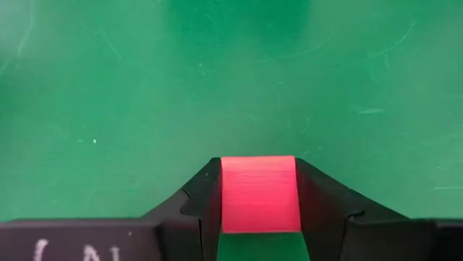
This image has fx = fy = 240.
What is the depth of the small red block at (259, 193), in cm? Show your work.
Actual span ≈ 3.0 cm
Endpoints: (259, 156), (261, 232)
Span in pixels = √((261 - 259)² + (232 - 156)²) = 76 px
Depth = focal length · actual span / span in pixels = 240 · 3.0 / 76 = 9.5 cm
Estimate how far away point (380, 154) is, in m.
0.10
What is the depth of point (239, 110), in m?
0.11
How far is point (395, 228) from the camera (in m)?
0.04
